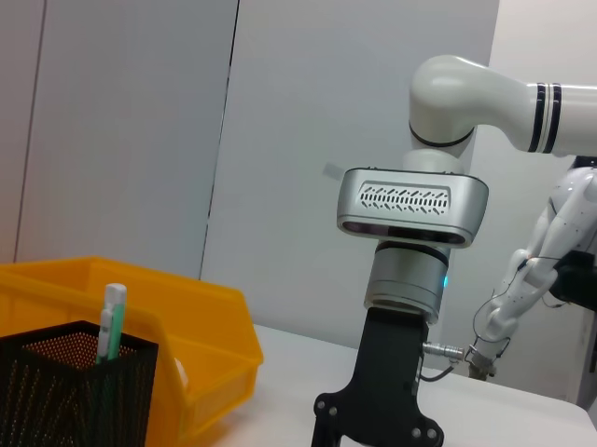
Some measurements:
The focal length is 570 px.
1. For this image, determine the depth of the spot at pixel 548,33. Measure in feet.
8.3 feet
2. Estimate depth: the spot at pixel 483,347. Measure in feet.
6.6 feet
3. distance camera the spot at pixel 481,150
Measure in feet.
8.5 feet
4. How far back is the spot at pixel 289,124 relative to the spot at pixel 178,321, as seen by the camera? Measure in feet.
1.1 feet
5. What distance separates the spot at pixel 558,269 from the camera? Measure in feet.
6.4 feet
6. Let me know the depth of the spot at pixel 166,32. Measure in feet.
2.5 feet
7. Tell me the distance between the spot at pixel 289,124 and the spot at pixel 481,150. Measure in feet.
6.2 feet
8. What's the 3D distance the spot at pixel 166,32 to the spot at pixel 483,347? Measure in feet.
5.4 feet
